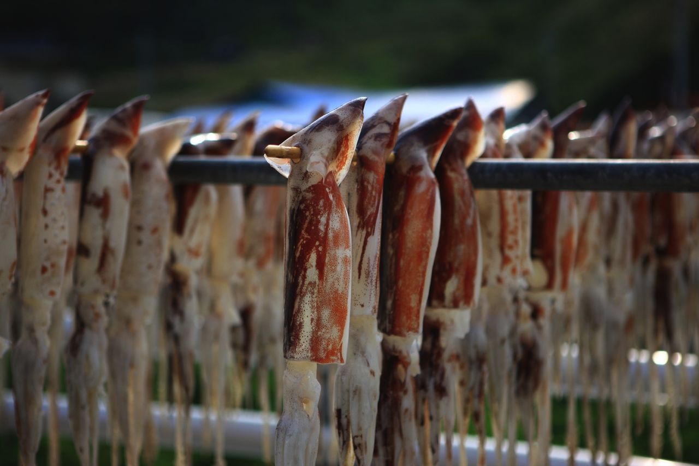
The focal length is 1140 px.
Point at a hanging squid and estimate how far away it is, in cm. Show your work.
Position in the image: (450, 284)
Endpoints: (433, 460), (469, 99)
Apparent size = sqrt((469 - 433)^2 + (460 - 99)^2) = 363 px
True size: about 39.3 cm
Depth = focal length * true size / apparent size = 1140 * 39.3 / 363 = 123.4 cm
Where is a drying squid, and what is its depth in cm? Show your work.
Position in the image: (316, 272)
Endpoints: (299, 462), (330, 112)
Apparent size = sqrt((330 - 299)^2 + (462 - 112)^2) = 351 px
True size: about 32.8 cm
Depth = focal length * true size / apparent size = 1140 * 32.8 / 351 = 106.5 cm
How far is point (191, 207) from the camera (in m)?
1.424
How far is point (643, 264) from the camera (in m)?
1.688
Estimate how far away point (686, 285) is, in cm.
171.1
